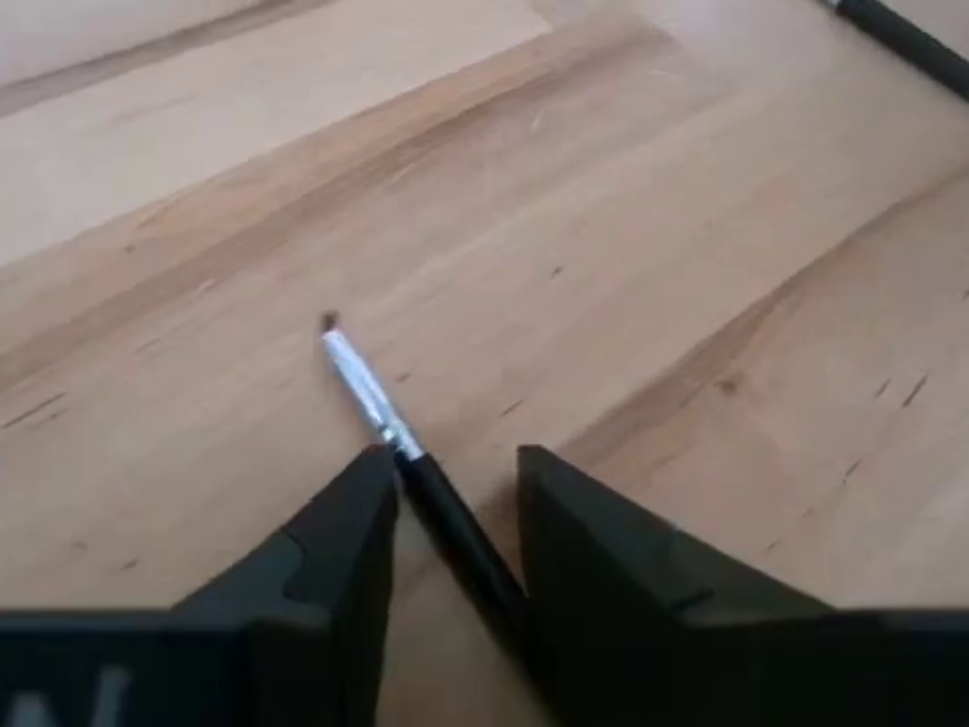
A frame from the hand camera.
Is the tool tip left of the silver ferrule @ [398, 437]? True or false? False
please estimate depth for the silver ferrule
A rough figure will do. 10 cm
